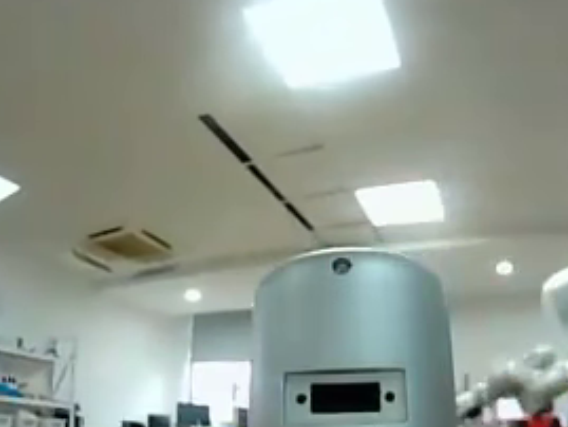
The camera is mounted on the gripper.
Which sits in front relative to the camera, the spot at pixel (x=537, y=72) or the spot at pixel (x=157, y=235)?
the spot at pixel (x=537, y=72)
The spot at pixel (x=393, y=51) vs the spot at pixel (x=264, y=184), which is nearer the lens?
the spot at pixel (x=393, y=51)
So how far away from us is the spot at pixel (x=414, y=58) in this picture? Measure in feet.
7 feet
